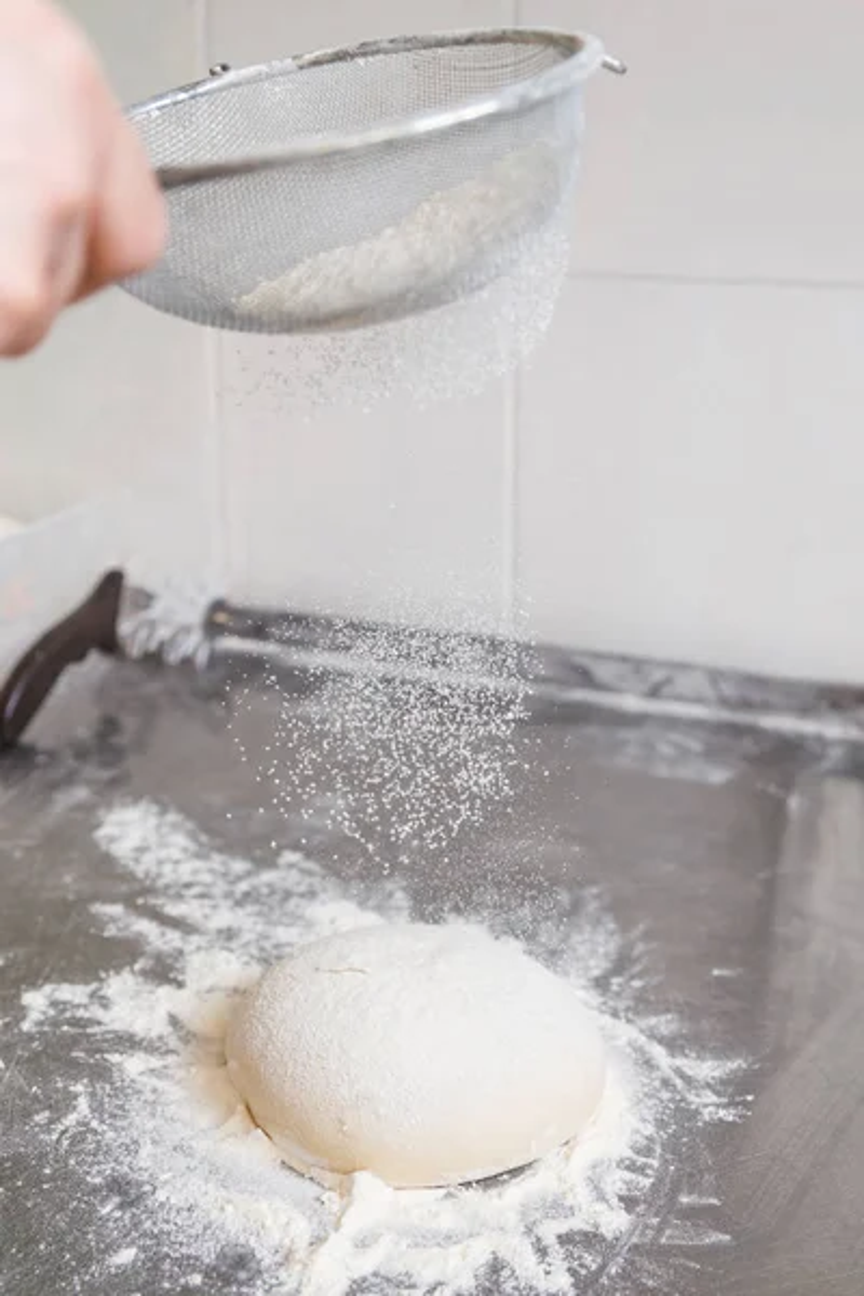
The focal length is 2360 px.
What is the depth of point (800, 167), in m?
1.258
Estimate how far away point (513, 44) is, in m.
1.073
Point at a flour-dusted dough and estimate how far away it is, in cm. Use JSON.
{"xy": [413, 1055], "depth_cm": 102.2}
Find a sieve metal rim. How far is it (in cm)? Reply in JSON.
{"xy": [396, 128], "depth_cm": 94.0}
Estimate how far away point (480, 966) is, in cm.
106.4
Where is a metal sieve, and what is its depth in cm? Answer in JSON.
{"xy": [363, 178], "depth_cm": 98.9}
